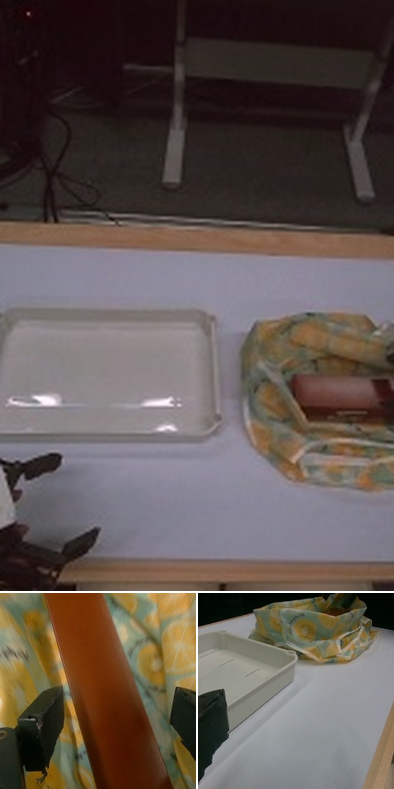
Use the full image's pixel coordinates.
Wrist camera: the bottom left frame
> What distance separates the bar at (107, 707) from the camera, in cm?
Depth: 12.5 centimetres.
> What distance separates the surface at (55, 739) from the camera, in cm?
Depth: 8.6 centimetres.
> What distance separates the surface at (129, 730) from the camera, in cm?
Depth: 12.2 centimetres.
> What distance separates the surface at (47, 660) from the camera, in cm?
Depth: 18.5 centimetres.
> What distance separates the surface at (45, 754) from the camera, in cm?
Depth: 7.2 centimetres.
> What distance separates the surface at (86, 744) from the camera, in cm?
Depth: 12.0 centimetres.
